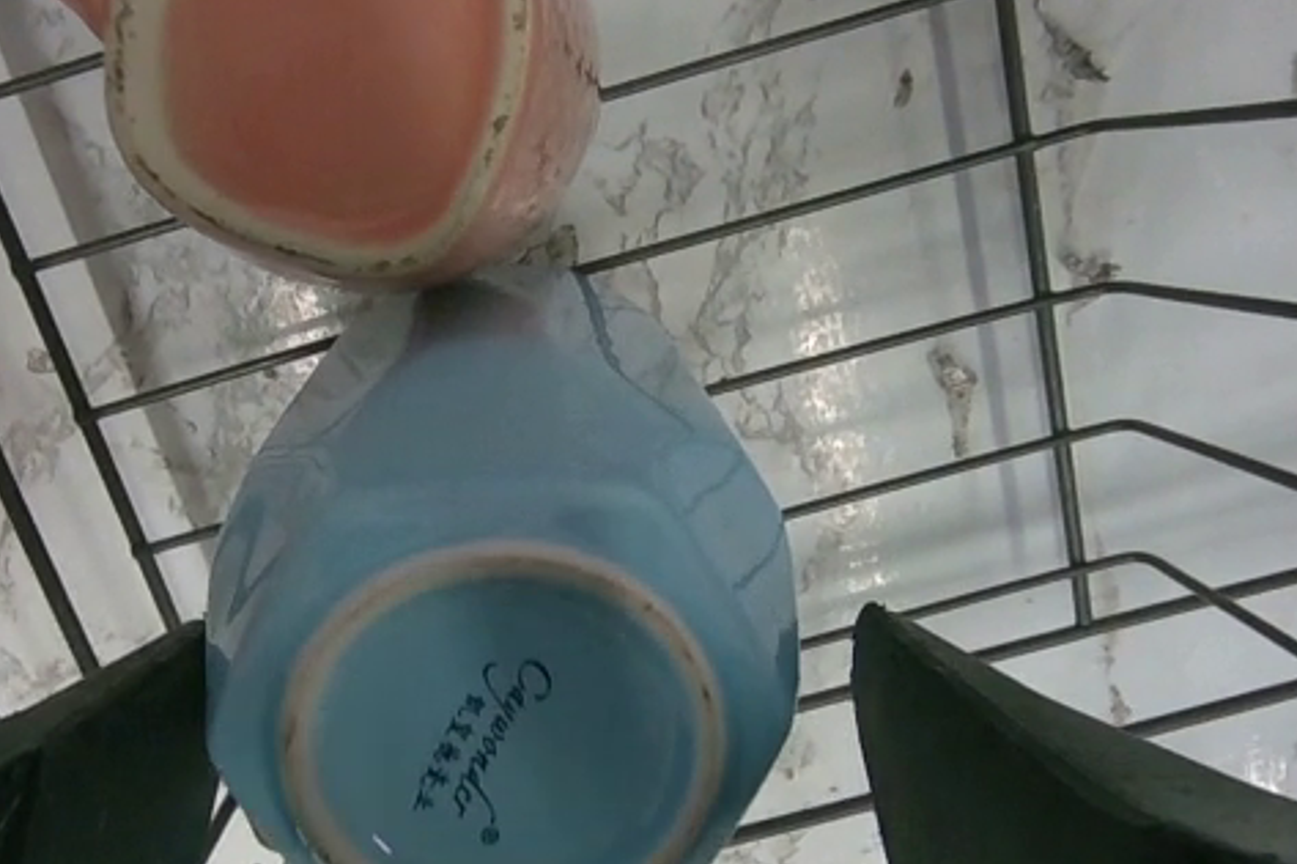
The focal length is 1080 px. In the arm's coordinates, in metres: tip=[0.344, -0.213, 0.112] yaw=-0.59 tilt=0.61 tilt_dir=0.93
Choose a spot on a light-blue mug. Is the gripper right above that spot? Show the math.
Light-blue mug: at (503, 626)
Where the gripper would land: (541, 640)
Offset right in the image ≈ -0.005 m
Offset up in the image ≈ 0.018 m
Image right, in the arm's axes = (cos(yaw), sin(yaw)) = (cos(-0.59), sin(-0.59)) = (0.831, -0.556)
Image up, in the arm's axes = (-sin(yaw), cos(yaw)) = (0.556, 0.831)
Move = offset right · image right + offset up · image up = -0.005 · (0.831, -0.556) + 0.018 · (0.556, 0.831) = (0.006, 0.018) m
New position = tip + move = (0.344, -0.213) + (0.006, 0.018) = (0.350, -0.195) m
Length of the move = √(0.006² + 0.018²) = 0.019 m
Lined up (within 0.02 m)? 0.019 < 0.02, so yes
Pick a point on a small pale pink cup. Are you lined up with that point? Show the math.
Small pale pink cup: at (352, 42)
Where the gripper would land: (541, 640)
Offset right in the image ≈ -0.019 m
Offset up in the image ≈ 0.075 m
Image right, in the arm's axes = (cos(yaw), sin(yaw)) = (cos(-0.59), sin(-0.59)) = (0.831, -0.556)
Image up, in the arm's axes = (-sin(yaw), cos(yaw)) = (0.556, 0.831)
Move = offset right · image right + offset up · image up = -0.019 · (0.831, -0.556) + 0.075 · (0.556, 0.831) = (0.026, 0.073) m
New position = tip + move = (0.344, -0.213) + (0.026, 0.073) = (0.370, -0.140) m
Length of the move = √(0.026² + 0.073²) = 0.077 m
Lined up (within 0.02 m)? 0.077 ≥ 0.02, so no
